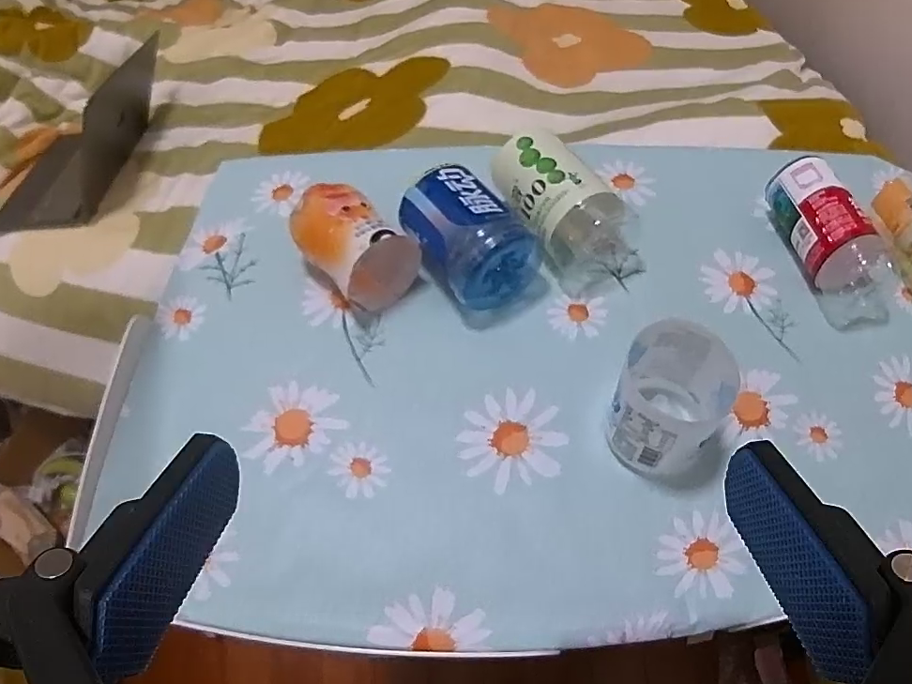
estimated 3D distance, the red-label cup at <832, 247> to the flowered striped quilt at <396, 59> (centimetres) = 76.2
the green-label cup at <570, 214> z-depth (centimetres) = 37.3
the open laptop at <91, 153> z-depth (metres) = 0.681
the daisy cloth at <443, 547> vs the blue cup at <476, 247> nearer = daisy cloth
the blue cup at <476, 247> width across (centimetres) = 6.9
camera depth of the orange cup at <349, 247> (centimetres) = 35.8
